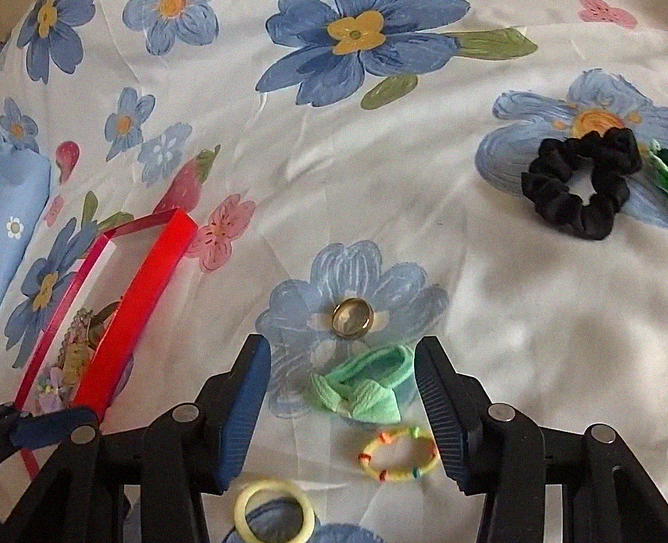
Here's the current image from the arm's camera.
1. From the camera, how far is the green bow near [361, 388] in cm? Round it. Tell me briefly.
I'd say 15 cm.
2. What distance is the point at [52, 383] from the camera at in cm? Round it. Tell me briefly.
Roughly 26 cm from the viewpoint.
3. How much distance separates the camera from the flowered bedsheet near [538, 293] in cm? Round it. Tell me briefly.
Around 15 cm.
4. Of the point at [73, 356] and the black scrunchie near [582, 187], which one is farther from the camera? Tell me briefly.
The point at [73, 356] sits farther back.
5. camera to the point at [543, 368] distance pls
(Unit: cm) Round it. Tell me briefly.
The depth is 13 cm.
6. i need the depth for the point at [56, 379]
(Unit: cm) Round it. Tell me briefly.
Roughly 27 cm.
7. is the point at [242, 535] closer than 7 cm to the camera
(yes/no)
No.
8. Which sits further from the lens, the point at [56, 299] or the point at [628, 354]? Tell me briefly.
The point at [56, 299] is the more distant one.
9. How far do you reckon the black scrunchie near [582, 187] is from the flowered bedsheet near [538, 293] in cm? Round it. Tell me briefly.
roughly 7 cm
